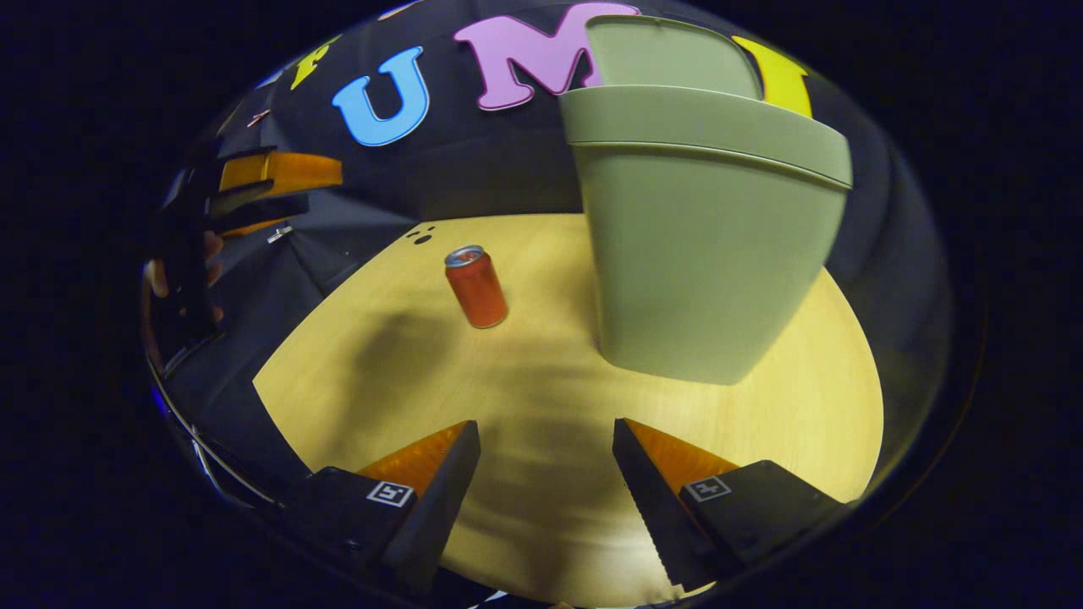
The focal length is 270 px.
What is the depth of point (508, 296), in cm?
42.5
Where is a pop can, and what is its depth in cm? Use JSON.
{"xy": [477, 286], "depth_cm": 33.6}
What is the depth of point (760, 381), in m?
0.215
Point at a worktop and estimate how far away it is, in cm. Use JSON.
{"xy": [541, 406], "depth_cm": 26.7}
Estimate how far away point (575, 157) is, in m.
0.154
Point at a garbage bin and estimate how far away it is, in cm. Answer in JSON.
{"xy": [702, 254], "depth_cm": 15.4}
